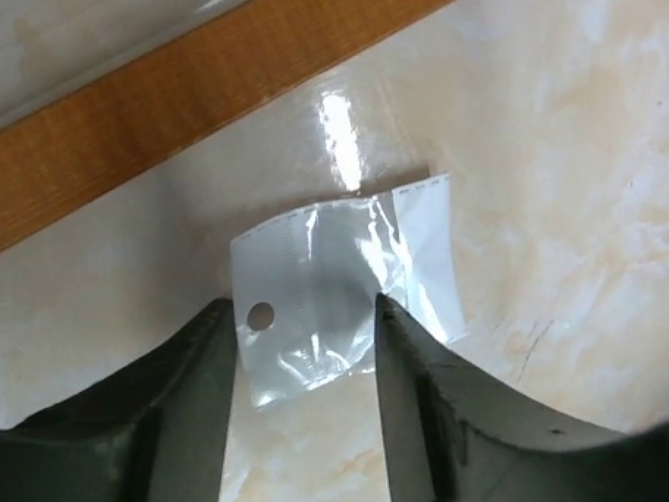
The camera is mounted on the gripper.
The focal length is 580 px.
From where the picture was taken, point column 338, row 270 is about 0.153 m away.
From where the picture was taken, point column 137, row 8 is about 0.124 m away.
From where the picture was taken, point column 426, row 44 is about 0.153 m away.
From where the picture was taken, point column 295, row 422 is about 0.166 m away.
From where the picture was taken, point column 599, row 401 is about 0.209 m away.
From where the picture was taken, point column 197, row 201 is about 0.141 m away.
